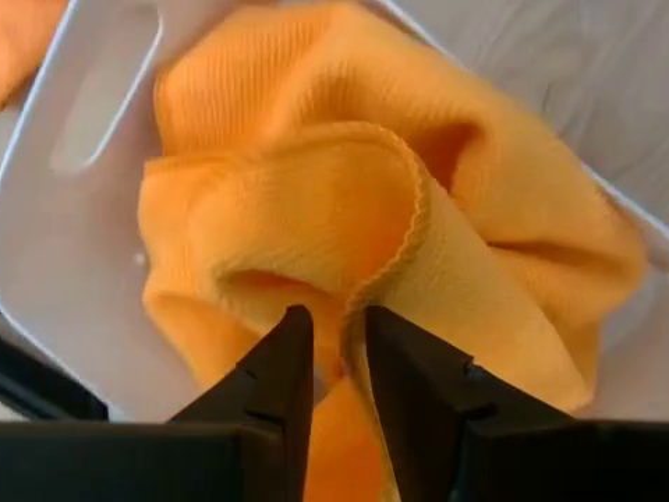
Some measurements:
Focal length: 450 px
Prompt: I wonder if the surface at (541, 82) is further away from the camera than the surface at (208, 67). Yes or no?
Response: yes

Prompt: I wonder if the orange towel at (375, 209) is further away from the camera than the surface at (105, 162). Yes or no?
Response: no

Prompt: I wonder if the surface at (429, 359) is further away from the camera than the surface at (572, 399). Yes or no?
Response: no

Prompt: Estimate the camera's range to the surface at (367, 56). Use centimetres. A rough figure will do. Tell me briefly.
Response: 12 cm, roughly.

Prompt: Quick one: depth of the surface at (349, 41) in centimetres? A rough figure will do. Answer in a sentence.
Response: It's roughly 12 cm from the lens.

Prompt: Distance between the surface at (429, 359) and the orange towel at (375, 209) please
Use centimetres. A rough figure will do. Answer in a sentence.
Response: They're about 5 cm apart.

